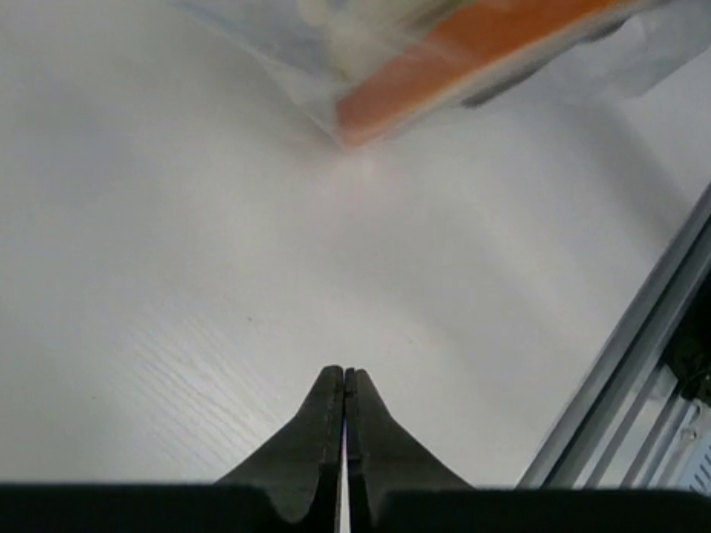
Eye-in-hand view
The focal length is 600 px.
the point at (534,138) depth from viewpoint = 48 centimetres.
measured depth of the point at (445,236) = 42 centimetres.
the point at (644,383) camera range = 49 centimetres.
